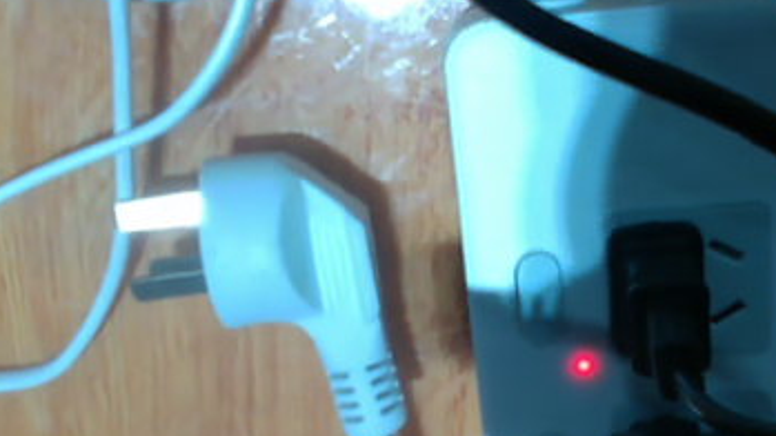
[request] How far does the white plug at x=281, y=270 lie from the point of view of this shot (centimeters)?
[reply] approx. 20.3cm
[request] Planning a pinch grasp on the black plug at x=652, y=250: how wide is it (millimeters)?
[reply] approx. 19mm
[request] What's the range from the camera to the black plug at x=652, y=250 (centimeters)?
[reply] approx. 19.6cm
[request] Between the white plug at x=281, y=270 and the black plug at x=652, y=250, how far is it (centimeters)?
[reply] approx. 7.4cm
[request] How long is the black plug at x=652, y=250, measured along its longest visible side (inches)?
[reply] approx. 1.3in
